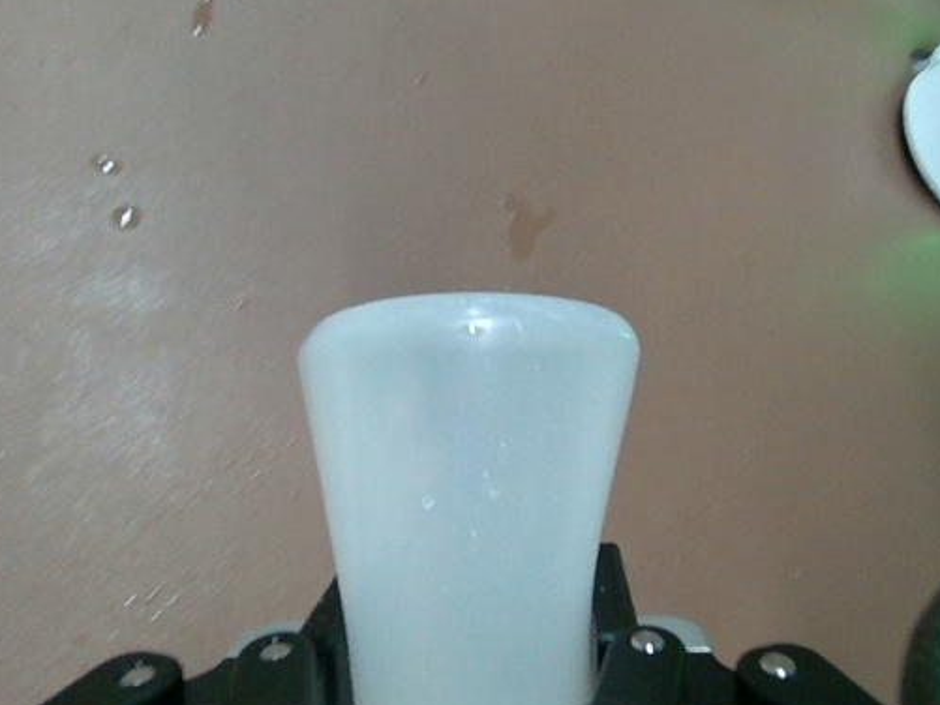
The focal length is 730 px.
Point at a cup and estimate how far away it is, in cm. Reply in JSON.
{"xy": [466, 413], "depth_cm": 12.6}
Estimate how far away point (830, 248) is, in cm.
49.8
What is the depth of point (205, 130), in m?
0.35
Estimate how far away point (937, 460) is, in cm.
48.3
